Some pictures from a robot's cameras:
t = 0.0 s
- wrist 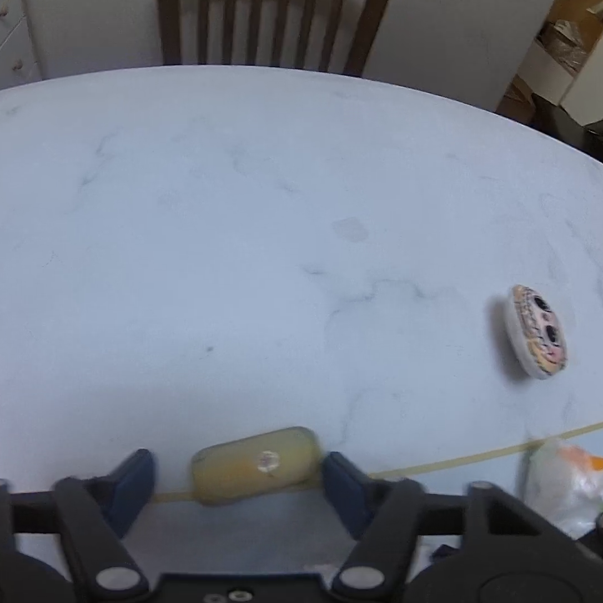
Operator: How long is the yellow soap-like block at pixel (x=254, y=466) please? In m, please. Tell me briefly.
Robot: Looks like 0.052 meters.
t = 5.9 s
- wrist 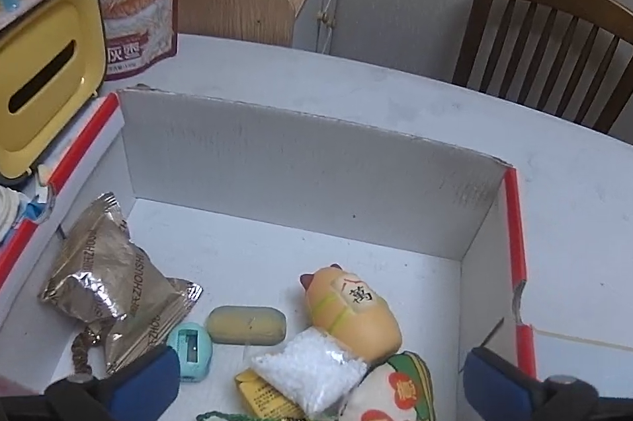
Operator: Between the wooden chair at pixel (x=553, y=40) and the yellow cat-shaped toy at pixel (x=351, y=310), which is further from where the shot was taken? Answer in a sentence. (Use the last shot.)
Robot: The wooden chair is deeper.
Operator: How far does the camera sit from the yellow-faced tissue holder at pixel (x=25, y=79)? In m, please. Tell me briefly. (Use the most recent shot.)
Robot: Somewhere near 0.336 meters.
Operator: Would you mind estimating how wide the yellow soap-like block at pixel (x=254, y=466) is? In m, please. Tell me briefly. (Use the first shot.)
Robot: About 0.023 meters, judging by the image.
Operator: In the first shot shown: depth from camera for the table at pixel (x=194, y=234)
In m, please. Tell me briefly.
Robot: About 0.211 meters from the camera.
